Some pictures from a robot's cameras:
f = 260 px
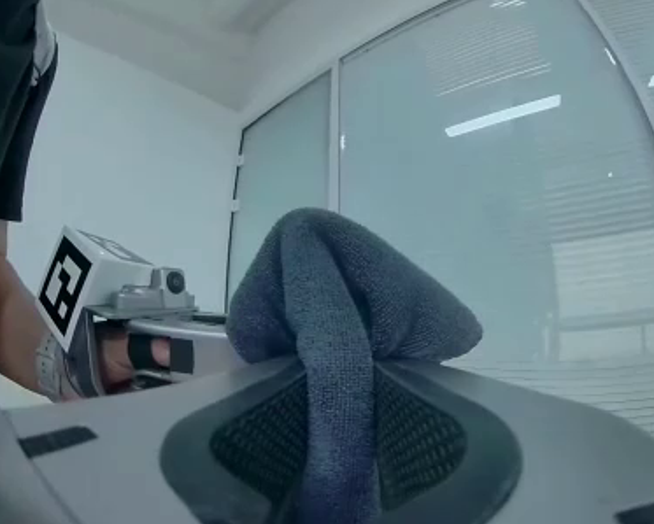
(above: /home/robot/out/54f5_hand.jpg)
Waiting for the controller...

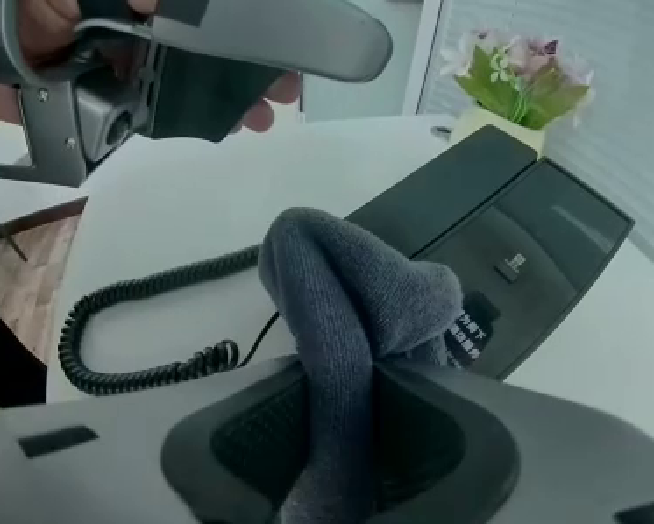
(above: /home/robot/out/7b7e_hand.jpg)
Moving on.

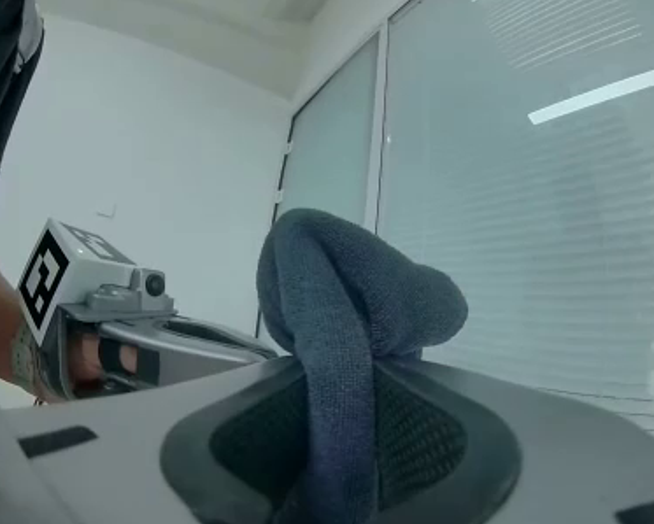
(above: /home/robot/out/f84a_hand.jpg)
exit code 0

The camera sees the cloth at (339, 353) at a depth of 89 mm.
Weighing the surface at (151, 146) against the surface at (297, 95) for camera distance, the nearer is the surface at (151, 146).
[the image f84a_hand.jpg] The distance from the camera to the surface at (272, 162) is 1572 mm.
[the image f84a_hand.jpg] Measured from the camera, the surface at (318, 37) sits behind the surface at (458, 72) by 917 mm.
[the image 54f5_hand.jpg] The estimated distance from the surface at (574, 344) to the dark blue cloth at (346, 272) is 751 mm.
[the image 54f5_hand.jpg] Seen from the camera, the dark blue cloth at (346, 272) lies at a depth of 98 mm.
